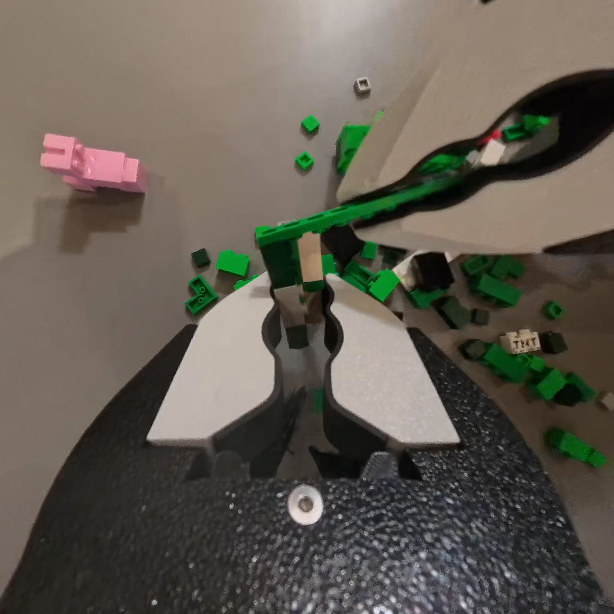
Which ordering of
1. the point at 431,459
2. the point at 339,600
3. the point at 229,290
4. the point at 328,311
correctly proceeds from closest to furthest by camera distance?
the point at 339,600
the point at 431,459
the point at 328,311
the point at 229,290

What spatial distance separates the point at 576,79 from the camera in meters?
0.064

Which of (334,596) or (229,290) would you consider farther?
(229,290)

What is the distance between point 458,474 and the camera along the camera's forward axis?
0.059m

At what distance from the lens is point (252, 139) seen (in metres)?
0.170

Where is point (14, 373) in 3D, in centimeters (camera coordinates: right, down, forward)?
(-15.1, 3.4, 15.3)

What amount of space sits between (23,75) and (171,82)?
8.1 cm

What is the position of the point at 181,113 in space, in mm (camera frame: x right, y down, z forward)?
(-73, -113, 167)

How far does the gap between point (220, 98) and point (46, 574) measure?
20.5 centimetres

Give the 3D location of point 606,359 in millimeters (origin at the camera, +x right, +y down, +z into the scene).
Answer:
(174, 30, 178)

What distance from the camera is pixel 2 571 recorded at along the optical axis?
5.82 inches

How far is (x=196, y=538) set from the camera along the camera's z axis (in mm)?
47

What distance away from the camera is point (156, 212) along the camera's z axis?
0.163m

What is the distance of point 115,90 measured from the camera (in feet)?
0.540

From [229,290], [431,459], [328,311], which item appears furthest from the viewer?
[229,290]

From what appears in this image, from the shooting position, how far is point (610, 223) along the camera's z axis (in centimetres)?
7.7

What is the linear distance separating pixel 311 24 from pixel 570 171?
185 mm

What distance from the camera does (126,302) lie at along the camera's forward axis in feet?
0.523

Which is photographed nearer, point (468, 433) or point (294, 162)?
point (468, 433)

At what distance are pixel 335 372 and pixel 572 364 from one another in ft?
0.577

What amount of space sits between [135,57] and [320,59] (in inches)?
4.27

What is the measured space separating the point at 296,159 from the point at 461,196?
111 millimetres

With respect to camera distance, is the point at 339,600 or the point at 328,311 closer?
the point at 339,600
